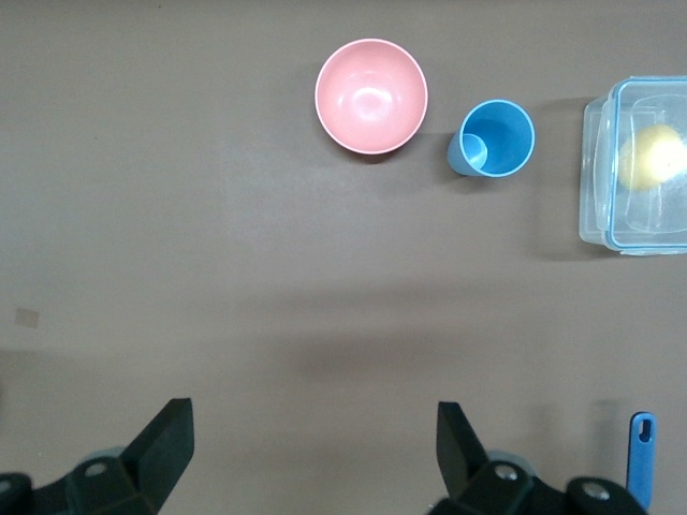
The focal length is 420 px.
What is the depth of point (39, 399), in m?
0.57
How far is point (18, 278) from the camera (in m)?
0.56
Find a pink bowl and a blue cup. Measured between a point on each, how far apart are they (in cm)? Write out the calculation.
Pink bowl: pixel (370, 88), depth ≈ 53.3 cm
Blue cup: pixel (492, 145), depth ≈ 53.7 cm
Difference in the image plane ≈ 17.3 cm
Depth difference = 53.7 − 53.3 = 0.4 cm
Distance = √(difference in the image plane² + depth difference²) = √(17.3² + 0.4²) = 17.3 cm
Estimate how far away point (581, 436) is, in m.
0.59
